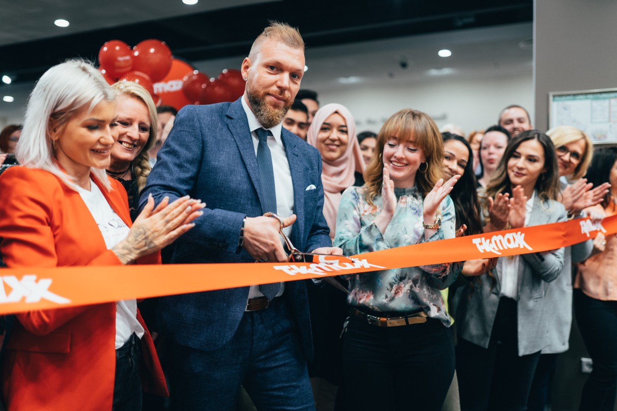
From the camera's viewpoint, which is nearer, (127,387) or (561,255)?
(127,387)

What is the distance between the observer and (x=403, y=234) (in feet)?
6.81

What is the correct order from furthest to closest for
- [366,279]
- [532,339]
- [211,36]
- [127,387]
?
1. [211,36]
2. [532,339]
3. [366,279]
4. [127,387]

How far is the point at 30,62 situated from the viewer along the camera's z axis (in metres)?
9.07

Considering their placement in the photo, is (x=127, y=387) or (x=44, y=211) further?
(x=127, y=387)

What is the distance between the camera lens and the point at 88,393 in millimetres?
1324

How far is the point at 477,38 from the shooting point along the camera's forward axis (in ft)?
27.2

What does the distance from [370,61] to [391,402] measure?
351 inches

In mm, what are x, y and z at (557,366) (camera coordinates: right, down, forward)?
(1881, 1217, 3576)

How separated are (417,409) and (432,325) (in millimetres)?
357

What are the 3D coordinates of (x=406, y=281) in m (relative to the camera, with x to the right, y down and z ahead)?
(0.42, 0.32, 2.02)

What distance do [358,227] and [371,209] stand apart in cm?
10

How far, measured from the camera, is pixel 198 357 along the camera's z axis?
163cm

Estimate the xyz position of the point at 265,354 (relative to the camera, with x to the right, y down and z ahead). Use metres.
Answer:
(-0.15, 0.54, 1.72)

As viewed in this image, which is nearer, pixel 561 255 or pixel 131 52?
pixel 561 255

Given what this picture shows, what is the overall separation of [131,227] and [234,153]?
0.48 meters

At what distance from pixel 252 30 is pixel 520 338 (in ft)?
23.4

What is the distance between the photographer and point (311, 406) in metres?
1.79

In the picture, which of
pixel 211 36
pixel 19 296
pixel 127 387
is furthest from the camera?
pixel 211 36

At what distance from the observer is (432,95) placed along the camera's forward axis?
1147cm

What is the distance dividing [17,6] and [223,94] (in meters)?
2.80

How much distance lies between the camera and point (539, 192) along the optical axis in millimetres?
2828

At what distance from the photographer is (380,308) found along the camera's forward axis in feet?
6.53
